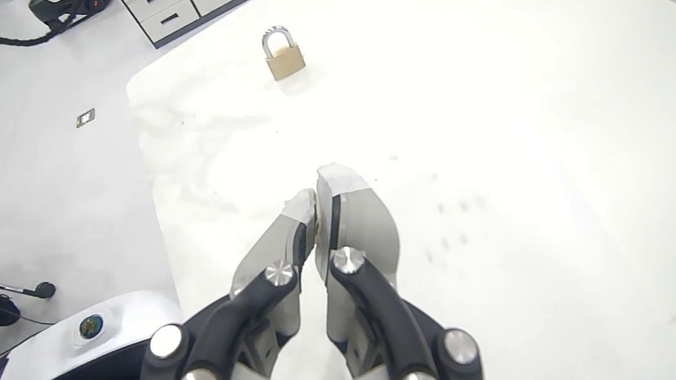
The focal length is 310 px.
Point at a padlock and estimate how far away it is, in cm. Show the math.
Pixel: (286, 59)
Endpoints: (266, 58), (296, 44)
Size in pixels = sqrt((296 - 266)^2 + (58 - 44)^2) = 33 px
Real size: about 4.1 cm
Distance = focal length * real size / size in pixels = 310 * 4.1 / 33 = 38.5 cm
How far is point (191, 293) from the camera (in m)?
0.272
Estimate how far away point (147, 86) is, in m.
0.487
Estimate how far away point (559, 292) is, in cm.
18.8
